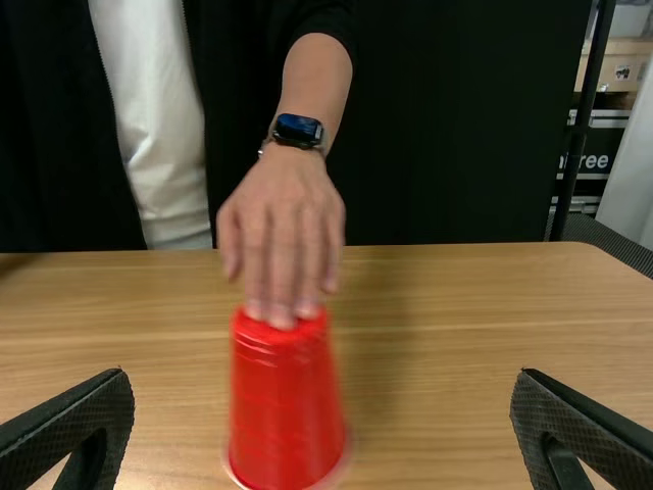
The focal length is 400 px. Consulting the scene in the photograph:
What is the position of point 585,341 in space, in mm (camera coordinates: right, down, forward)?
(278, 99, 410)

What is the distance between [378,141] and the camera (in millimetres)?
760

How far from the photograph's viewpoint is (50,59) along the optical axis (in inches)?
21.83

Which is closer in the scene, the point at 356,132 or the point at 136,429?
the point at 136,429

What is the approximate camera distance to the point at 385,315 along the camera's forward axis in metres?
0.460

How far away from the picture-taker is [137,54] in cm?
55.7

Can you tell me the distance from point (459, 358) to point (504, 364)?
0.041 metres

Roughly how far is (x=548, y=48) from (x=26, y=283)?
0.959 metres

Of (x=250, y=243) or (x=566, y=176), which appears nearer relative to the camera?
(x=250, y=243)

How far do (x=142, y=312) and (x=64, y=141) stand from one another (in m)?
0.324

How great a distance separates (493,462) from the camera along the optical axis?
0.283 metres

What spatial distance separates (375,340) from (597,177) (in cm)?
215.6

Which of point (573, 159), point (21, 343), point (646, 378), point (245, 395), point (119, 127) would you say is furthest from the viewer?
point (573, 159)

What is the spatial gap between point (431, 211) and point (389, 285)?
36.1 cm

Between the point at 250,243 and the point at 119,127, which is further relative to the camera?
the point at 119,127

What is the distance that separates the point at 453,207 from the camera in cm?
83.6

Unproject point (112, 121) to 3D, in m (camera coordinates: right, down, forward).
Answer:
(-0.312, -0.188, 0.592)

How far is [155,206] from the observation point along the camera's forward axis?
644mm

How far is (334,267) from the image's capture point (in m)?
0.276

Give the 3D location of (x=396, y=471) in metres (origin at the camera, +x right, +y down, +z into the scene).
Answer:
(0.054, 0.159, 0.279)

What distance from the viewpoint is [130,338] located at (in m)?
0.427

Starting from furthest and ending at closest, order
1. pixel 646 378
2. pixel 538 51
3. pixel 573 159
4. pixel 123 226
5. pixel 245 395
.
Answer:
pixel 573 159, pixel 538 51, pixel 123 226, pixel 646 378, pixel 245 395

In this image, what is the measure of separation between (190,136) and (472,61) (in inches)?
20.75
